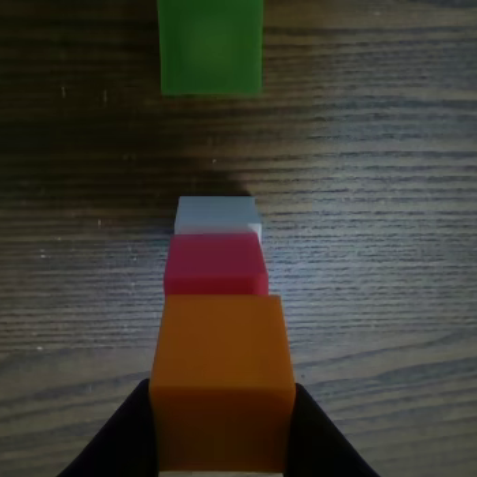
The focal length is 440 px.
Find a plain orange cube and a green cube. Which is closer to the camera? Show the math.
Plain orange cube: pixel (222, 375), depth ≈ 8.3 cm
Green cube: pixel (207, 27), depth ≈ 10.7 cm
Comparison: 8.3 < 10.7
Answer: plain orange cube
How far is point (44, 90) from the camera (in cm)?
13.8
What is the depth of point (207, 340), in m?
0.09
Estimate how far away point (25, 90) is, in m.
0.14
